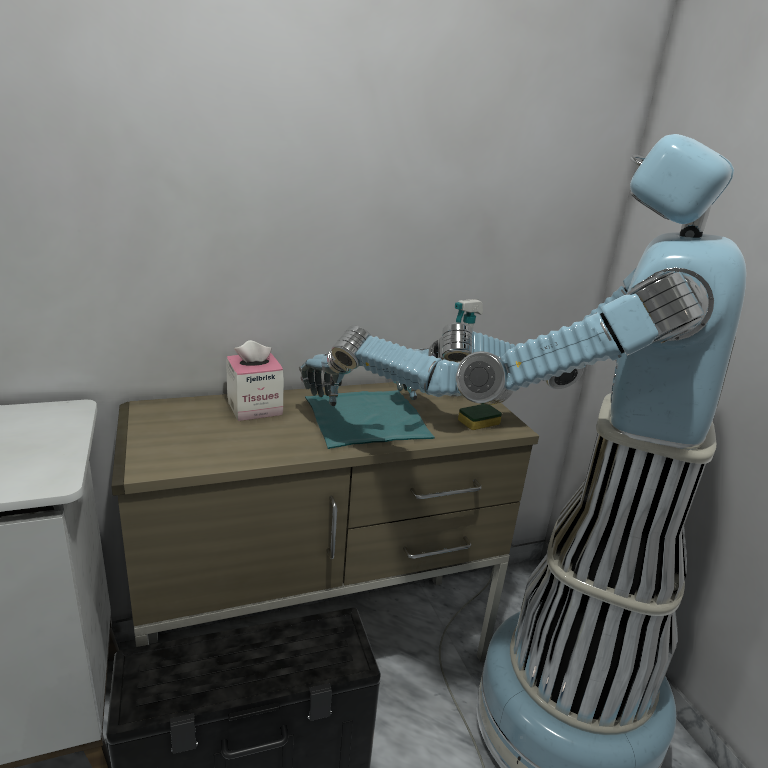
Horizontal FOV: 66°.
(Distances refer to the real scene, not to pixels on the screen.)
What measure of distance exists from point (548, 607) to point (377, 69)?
50.46 inches

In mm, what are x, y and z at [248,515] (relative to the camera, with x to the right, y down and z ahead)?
(-295, 286, 1273)

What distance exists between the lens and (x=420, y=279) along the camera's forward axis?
1.585m

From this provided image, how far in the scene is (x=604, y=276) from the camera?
1793 millimetres

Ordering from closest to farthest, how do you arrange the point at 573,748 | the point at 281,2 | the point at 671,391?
the point at 671,391 < the point at 281,2 < the point at 573,748

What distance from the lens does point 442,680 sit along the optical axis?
1704 millimetres

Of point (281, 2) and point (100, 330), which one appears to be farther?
point (100, 330)

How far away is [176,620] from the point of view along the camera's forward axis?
4.330ft

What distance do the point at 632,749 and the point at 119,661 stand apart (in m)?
1.140

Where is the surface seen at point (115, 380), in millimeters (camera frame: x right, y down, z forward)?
(-651, -8, 1419)

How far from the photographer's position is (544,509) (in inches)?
84.28

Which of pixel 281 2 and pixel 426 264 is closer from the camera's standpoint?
pixel 281 2

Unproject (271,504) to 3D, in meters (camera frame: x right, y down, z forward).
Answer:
(-0.246, 0.264, 1.282)

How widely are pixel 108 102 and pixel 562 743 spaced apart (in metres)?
1.685

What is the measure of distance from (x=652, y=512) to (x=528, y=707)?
0.575 m

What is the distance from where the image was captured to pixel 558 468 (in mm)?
2076

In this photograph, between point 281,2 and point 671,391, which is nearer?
point 671,391

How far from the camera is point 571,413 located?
78.20 inches

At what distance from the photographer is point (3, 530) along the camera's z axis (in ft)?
3.396

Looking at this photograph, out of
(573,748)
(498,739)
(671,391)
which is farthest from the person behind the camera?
(498,739)

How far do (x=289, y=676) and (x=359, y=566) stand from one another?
30.3cm

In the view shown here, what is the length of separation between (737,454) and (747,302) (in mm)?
367

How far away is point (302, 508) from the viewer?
1315 millimetres
